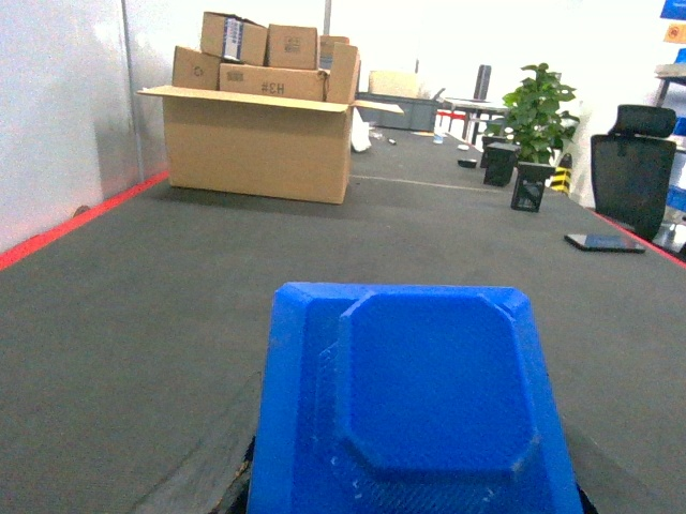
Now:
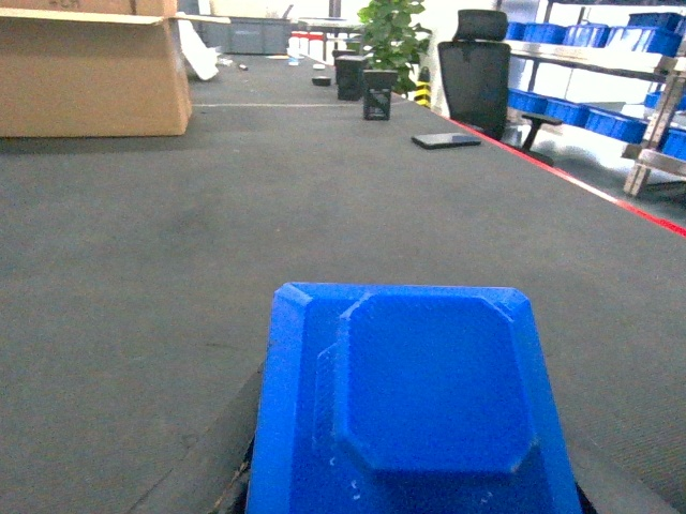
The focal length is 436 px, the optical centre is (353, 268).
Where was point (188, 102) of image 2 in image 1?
[348, 174]
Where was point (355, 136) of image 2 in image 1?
[503, 225]
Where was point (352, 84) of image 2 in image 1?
[500, 171]
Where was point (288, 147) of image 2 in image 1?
[437, 228]
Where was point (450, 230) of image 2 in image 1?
[614, 350]
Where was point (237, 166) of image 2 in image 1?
[389, 242]
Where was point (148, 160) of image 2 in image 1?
[311, 225]
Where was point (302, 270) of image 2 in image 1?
hidden
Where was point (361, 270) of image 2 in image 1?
hidden
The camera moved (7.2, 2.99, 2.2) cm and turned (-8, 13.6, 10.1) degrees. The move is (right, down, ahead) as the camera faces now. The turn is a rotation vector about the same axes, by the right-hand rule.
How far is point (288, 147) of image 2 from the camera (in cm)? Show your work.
Same point in image 1: (437, 228)
Lens distortion: small
With the camera's turn undone = (437, 228) rotated by (8, -13.6, -10.1) degrees = (320, 161)
Disparity in x = 320 − 288 = 32 px
Pixels from centre = 320 − 353 = -33 px
Depth = (focal length × move right − pixels from centre × move ahead) ÷ disparity = (436 × 7.2 − (-33) × 2.2) ÷ 32 = (3139.2 − (-72.6)) ÷ 32 = 3211.8 ÷ 32 = 100.4 cm
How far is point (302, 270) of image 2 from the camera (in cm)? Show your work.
Same point in image 1: hidden, so can't triangulate
Estimated depth ≈ 53.6 cm
